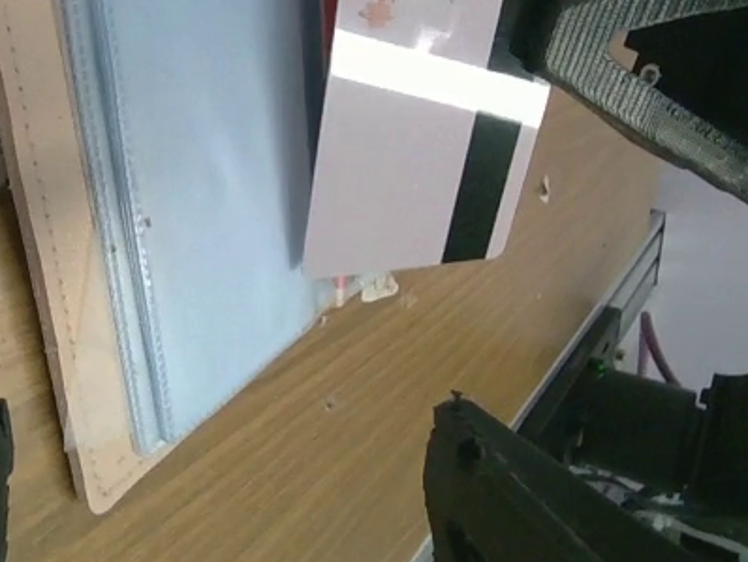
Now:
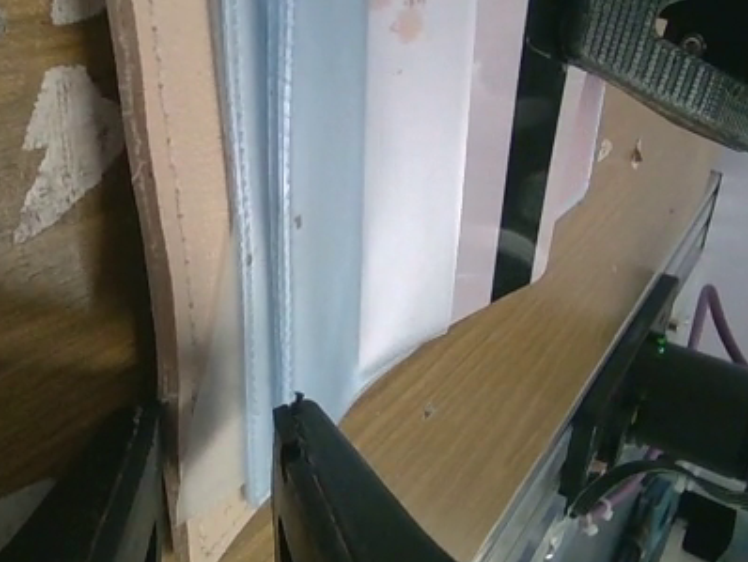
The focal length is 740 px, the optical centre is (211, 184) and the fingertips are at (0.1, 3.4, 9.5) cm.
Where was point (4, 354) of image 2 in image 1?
out of view
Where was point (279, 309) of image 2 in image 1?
[139, 288]
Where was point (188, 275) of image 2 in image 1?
[57, 258]
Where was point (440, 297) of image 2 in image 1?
[309, 290]
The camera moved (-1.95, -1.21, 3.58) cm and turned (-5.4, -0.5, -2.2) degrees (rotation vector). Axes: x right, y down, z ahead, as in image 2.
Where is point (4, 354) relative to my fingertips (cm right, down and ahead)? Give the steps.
Same point in image 1: out of view, so can't triangulate
Depth ≈ 7.7 cm
Right of the camera = (x − centre x) × depth / focal length = (4 − 211) × 7.7 / 740 = -2.2 cm
Down from the camera = (y − centre y) × depth / focal length = (354 − 184) × 7.7 / 740 = 1.8 cm
From the fingertips = (right, down, depth) − fingertips = (-2.2, 1.8, 7.7) − (0.1, 3.4, 9.5) = (-2.3, -1.6, -1.8) cm
Between the fingers? no
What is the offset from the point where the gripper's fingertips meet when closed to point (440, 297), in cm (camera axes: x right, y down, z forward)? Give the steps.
Same point in image 1: (309, 290)
Lens distortion: small
Corrected for the turn = (309, 290) rotated by (5.4, 0.5, 2.2) degrees = (312, 223)
Shift in x = 312 − 440 = -128 px
Pixels from centre = 312 − 211 = 101 px
Depth = (focal length × move right − pixels from centre × move ahead) / shift = (740 × (-1.95) − 101 × 3.58) / (-128) = (-1443 − 361.58) / (-128) = -1804.58 / (-128) = 14.1 cm
Right of the camera = (x − centre x) × depth / focal length = (440 − 211) × 14.1 / 740 = 4.4 cm
Down from the camera = (y − centre y) × depth / focal length = (297 − 184) × 14.1 / 740 = 2.2 cm
From the fingertips = (right, down, depth) − fingertips = (4.4, 2.2, 14.1) − (0.1, 3.4, 9.5) = (4.3, -1.2, 4.6) cm
Between the fingers? no
